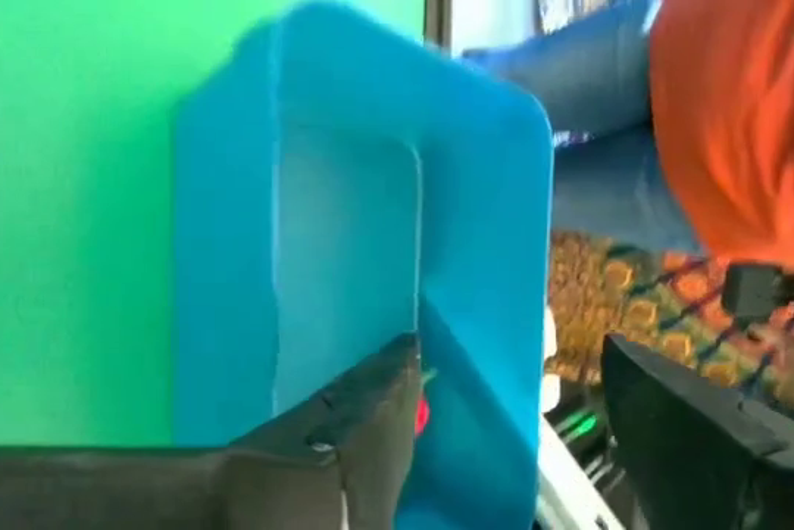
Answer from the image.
1. you need to point at the blue basket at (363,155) - up or down in your camera picture?
(A) up (B) down
A
2. How deep is the blue basket relative to the fingertips, in the gripper's pointing direction?
(A) 63 mm (B) 110 mm
B
3. Is the blue basket left or right of the gripper, and by how much?
(A) 49 mm left (B) 49 mm right
A
